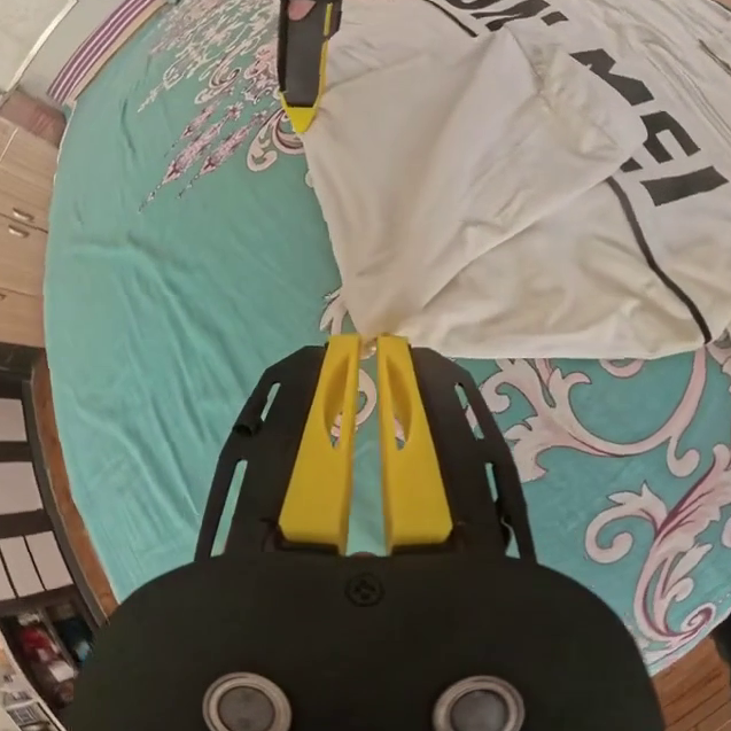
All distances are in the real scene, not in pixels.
From pixel (531, 269) to pixel (126, 176) it is 50 centimetres.
Between pixel (126, 176) and pixel (531, 269), the one more in the foreground is pixel (531, 269).
Looking through the camera, pixel (481, 158) is about 16 centimetres away.
The camera sees pixel (313, 238) at a depth of 20 centimetres.
From the lens, pixel (375, 529) is about 17 centimetres away.
